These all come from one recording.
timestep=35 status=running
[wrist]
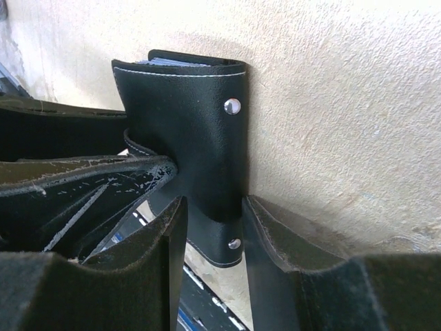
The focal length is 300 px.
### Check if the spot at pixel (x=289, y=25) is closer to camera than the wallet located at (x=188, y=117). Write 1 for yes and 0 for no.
1

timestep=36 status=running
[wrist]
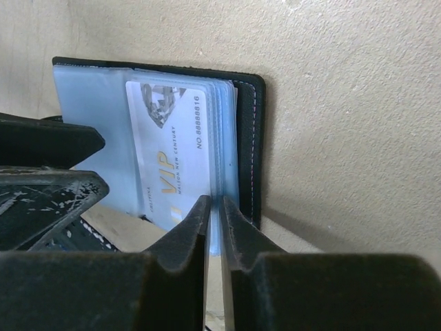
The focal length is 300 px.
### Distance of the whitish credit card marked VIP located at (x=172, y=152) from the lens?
Close to 15.5 centimeters.

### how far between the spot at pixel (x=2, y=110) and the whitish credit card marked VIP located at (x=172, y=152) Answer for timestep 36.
Straight line: 24.0 centimeters.

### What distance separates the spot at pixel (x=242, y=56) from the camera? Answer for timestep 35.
Depth: 12.3 centimeters.

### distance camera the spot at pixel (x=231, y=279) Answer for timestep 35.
The spot at pixel (x=231, y=279) sits about 19.1 centimeters away.

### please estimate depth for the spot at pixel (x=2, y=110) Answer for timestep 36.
The depth is 29.2 centimeters.

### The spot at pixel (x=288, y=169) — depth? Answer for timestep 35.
I'd estimate 12.6 centimeters.

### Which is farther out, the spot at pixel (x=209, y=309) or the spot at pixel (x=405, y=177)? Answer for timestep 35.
The spot at pixel (x=209, y=309).

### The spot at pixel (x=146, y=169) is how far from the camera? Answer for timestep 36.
It's 17.4 centimeters away.

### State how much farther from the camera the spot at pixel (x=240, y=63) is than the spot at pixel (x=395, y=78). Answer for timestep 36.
I'd say 3.0 centimeters.

